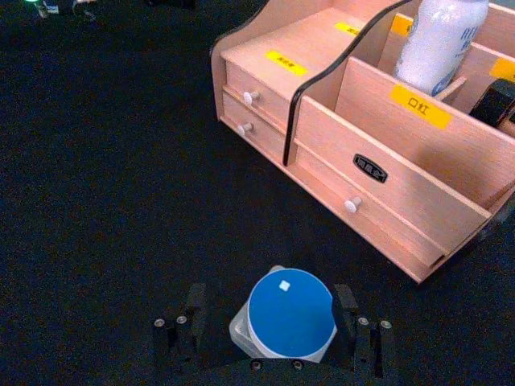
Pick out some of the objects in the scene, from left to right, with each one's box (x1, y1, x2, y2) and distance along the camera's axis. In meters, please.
wooden desk organizer: [212, 0, 515, 282], 0.262 m
white bottle: [394, 0, 488, 96], 0.219 m

